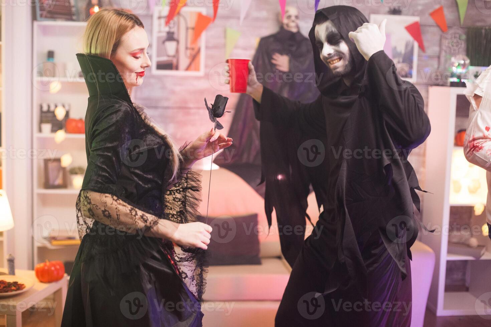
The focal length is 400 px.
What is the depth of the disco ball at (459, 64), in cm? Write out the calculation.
Endpoints: (460, 54), (460, 74)
Physical span ≈ 14.6 cm
Apparent span = 74 - 54 = 20 px
Depth = focal length × physical span / apparent span = 400 × 14.6 / 20 = 292.0 cm
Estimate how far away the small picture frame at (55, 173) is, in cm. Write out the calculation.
Endpoints: (55, 158), (55, 188)
Physical span ≈ 22.9 cm
Apparent span = 188 - 158 = 30 px
Depth = focal length × physical span / apparent span = 400 × 22.9 / 30 = 305.3 cm
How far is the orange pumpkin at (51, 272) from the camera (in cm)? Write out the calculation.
Endpoints: (34, 271), (65, 271)
Physical span ≈ 18.3 cm
Apparent span = 65 - 34 = 31 px
Depth = focal length × physical span / apparent span = 400 × 18.3 / 31 = 236.1 cm
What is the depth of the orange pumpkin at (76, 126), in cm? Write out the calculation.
Endpoints: (65, 125), (84, 125)
Physical span ≈ 14.3 cm
Apparent span = 84 - 65 = 19 px
Depth = focal length × physical span / apparent span = 400 × 14.3 / 19 = 301.1 cm
